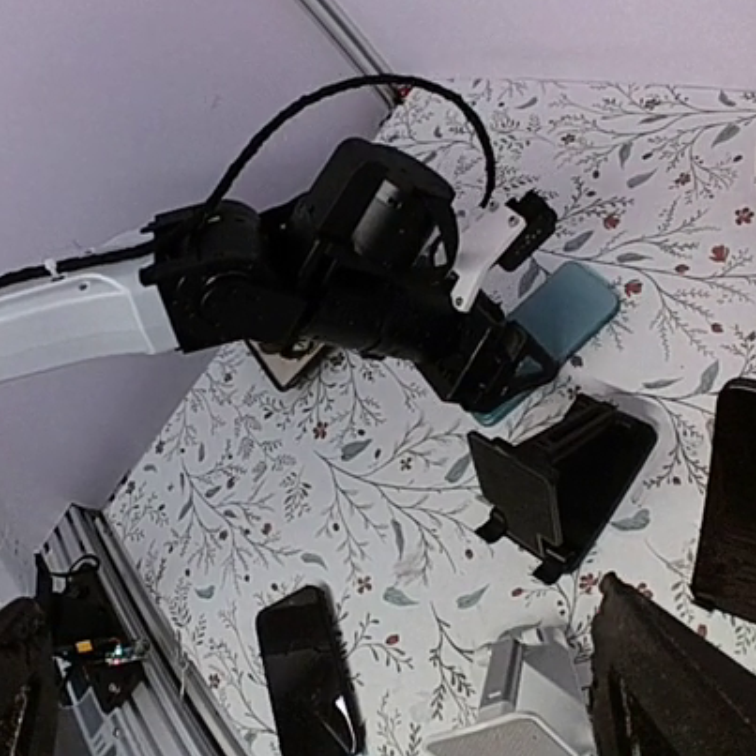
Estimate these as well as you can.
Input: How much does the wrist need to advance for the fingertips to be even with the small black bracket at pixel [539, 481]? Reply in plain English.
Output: Still 19.1cm.
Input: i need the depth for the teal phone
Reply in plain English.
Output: Somewhere near 47.8cm.
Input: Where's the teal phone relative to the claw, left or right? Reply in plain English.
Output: I'd say right.
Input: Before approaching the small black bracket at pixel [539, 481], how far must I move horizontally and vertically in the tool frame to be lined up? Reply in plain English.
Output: The sideways and vertical offset from the gripper's axis to the small black bracket at pixel [539, 481] is 12.1cm to the right and 13.4cm down.
